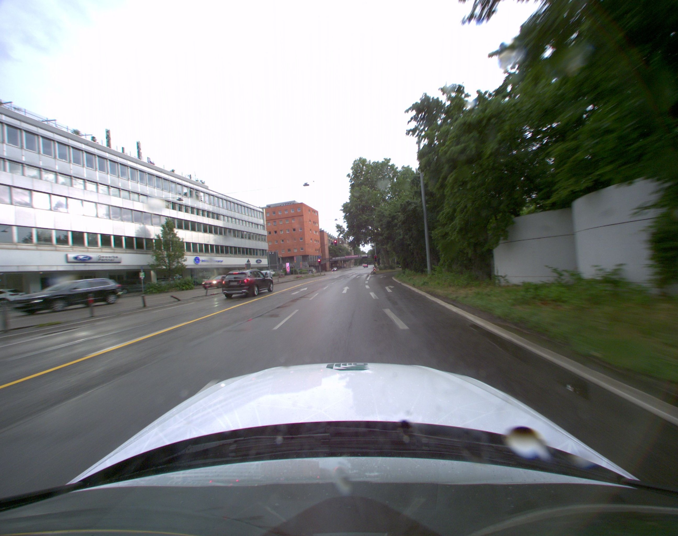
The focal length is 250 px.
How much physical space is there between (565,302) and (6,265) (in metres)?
37.9

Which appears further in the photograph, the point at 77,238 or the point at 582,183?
the point at 77,238

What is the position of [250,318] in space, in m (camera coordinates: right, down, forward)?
(-2.98, 1.63, 8.08)

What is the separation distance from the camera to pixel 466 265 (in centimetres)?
1748

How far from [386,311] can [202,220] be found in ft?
145

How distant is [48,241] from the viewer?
96.6 ft

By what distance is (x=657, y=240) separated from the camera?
5.79 meters

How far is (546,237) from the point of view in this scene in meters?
9.87

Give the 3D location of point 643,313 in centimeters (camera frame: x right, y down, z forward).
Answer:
(541, 83, 458)

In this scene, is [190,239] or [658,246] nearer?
[658,246]

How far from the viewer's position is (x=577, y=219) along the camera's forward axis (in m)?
8.09

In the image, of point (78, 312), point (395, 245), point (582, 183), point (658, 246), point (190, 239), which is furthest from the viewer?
point (190, 239)

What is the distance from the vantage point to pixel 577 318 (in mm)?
5042

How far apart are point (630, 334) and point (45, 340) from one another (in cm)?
1229

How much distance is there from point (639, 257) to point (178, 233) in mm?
46154

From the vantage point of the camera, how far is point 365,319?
24.1 ft

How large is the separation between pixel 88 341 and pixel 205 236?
138 feet

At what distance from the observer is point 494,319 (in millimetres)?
6600

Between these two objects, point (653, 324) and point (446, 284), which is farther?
point (446, 284)

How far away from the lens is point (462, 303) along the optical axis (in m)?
8.82

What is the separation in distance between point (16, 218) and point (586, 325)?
127 feet

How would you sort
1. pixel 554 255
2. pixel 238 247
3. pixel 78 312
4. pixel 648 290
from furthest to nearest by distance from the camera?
1. pixel 238 247
2. pixel 78 312
3. pixel 554 255
4. pixel 648 290

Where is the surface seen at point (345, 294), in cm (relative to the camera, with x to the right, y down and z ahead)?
(12, 156, 1442)
